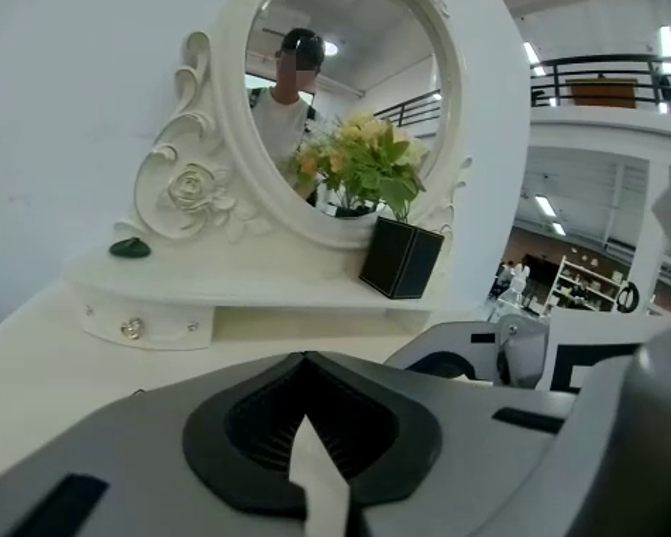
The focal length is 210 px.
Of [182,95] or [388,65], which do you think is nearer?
[182,95]

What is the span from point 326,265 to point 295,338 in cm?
14.1

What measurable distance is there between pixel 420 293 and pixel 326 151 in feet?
0.99

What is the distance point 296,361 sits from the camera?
0.10 m

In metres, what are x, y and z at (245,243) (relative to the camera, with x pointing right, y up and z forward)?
(-0.140, 0.039, 0.312)

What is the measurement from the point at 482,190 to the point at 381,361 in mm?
573

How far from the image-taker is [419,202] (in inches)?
17.06

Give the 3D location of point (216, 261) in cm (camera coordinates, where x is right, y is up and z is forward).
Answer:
(-17.5, 0.9, 28.3)

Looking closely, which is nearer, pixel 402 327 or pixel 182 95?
pixel 182 95

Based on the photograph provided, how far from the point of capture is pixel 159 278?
7.24 inches

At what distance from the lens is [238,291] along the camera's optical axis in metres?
0.22

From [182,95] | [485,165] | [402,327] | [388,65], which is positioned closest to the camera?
[182,95]

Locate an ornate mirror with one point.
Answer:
(339, 92)

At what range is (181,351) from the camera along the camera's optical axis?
0.21 m

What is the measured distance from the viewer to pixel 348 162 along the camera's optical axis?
0.867 ft

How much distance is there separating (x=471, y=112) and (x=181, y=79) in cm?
60.5

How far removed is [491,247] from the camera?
2.459ft

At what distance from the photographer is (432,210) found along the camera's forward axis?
452mm
